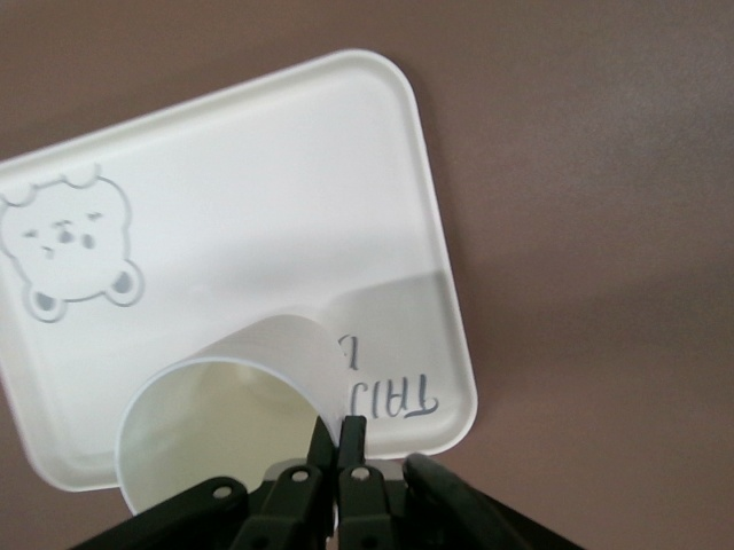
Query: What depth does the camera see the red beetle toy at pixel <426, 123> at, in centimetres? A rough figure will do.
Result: no red beetle toy visible
